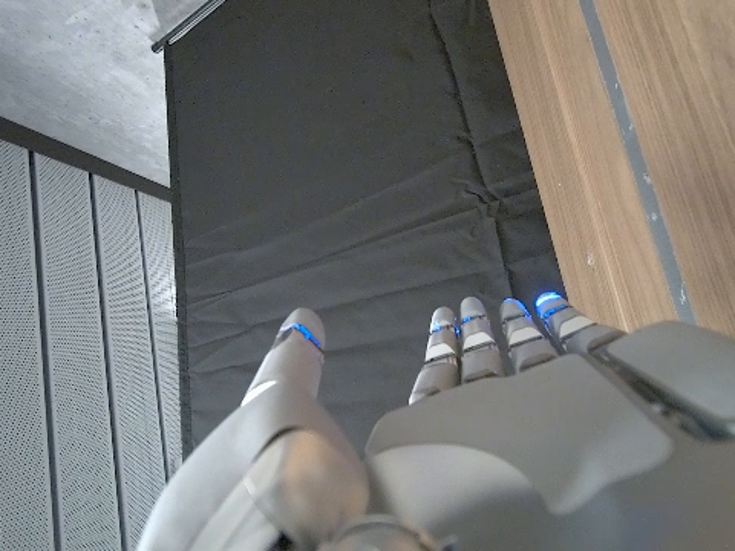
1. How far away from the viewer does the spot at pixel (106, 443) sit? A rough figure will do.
about 1.32 m
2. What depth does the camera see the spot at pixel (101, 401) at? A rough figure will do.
about 1.34 m
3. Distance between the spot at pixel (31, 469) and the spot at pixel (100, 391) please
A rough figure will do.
about 0.28 m
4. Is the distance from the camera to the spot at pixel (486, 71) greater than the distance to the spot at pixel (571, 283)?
yes
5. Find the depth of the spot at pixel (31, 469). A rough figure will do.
about 1.12 m
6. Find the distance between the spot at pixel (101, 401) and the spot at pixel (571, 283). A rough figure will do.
about 1.63 m
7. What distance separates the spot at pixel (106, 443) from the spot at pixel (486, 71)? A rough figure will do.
about 1.66 m
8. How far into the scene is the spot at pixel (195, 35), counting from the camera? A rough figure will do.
about 1.01 m
